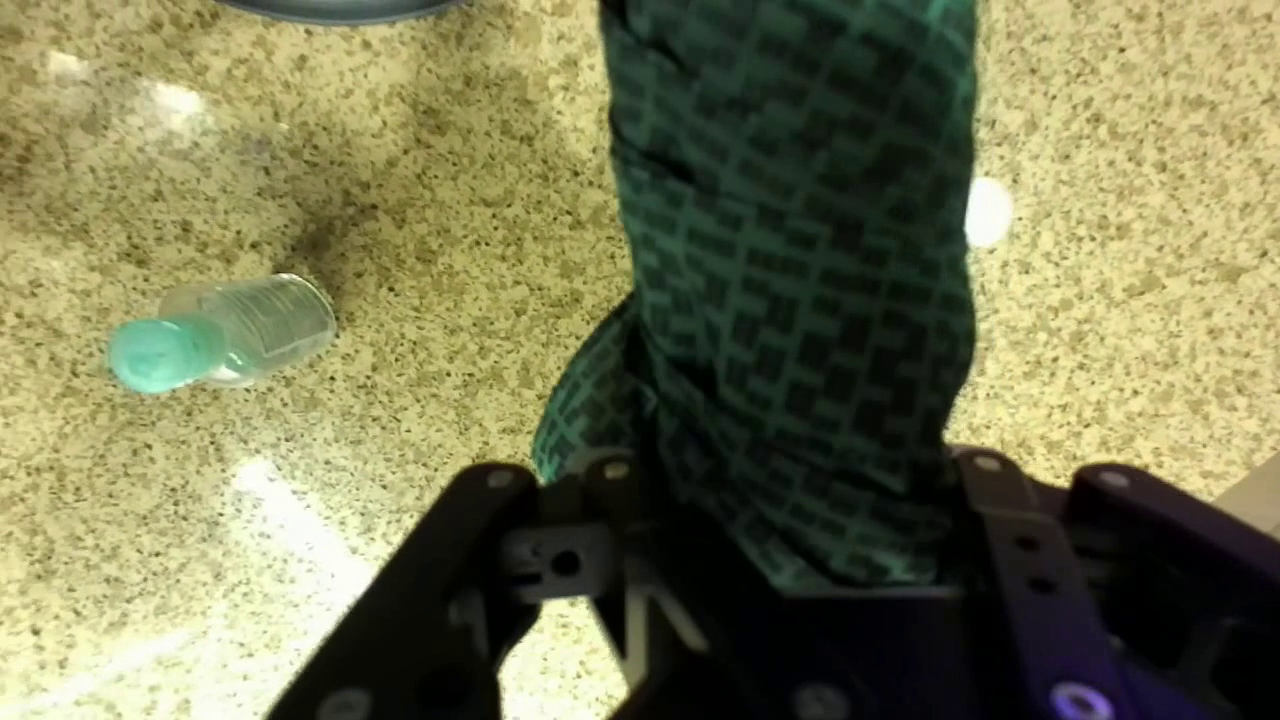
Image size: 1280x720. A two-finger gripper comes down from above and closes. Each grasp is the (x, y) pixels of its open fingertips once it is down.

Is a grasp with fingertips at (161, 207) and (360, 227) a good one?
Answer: No

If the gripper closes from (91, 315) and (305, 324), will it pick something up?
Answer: Yes

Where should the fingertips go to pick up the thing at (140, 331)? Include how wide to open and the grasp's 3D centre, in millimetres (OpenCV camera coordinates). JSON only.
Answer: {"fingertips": [[177, 260], [235, 410]], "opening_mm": 53, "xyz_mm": [-149, -9, 249]}

